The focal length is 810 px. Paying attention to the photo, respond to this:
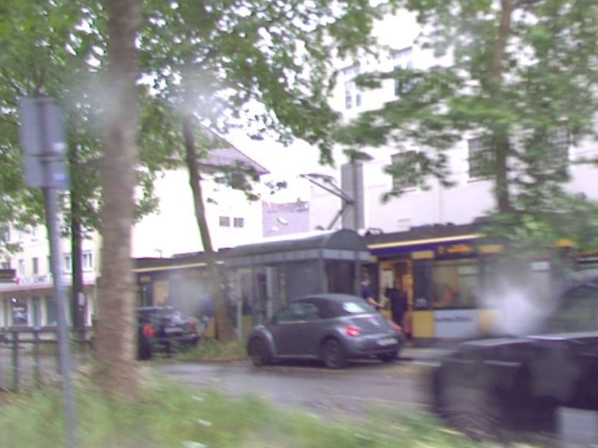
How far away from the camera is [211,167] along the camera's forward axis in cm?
2073

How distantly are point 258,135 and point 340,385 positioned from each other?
44.2ft

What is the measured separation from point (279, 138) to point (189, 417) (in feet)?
60.8

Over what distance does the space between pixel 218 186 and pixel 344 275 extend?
4007 millimetres

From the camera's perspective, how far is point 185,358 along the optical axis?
7.59 m

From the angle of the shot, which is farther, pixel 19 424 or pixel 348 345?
pixel 348 345

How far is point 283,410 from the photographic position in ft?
22.7

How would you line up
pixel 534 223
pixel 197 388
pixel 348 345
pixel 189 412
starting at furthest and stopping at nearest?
pixel 348 345 → pixel 534 223 → pixel 197 388 → pixel 189 412

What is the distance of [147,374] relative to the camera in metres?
8.30

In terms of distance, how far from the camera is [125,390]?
7293 millimetres

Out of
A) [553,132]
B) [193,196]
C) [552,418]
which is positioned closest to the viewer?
[552,418]

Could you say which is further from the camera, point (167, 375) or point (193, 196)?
point (193, 196)

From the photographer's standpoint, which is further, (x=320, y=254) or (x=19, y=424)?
(x=320, y=254)

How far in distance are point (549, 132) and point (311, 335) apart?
656cm

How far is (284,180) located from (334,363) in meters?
6.93

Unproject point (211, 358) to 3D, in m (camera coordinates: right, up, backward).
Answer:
(-2.05, -3.18, -20.17)

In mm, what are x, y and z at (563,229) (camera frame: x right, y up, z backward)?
(4209, -45, -12468)

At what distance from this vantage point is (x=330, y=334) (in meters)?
16.4

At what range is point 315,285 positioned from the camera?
19930 mm

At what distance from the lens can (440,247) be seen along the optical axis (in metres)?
19.6

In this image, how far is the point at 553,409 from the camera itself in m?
6.60

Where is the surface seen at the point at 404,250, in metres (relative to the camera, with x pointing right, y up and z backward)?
(2.69, -0.63, -20.57)

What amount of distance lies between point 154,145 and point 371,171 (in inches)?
438
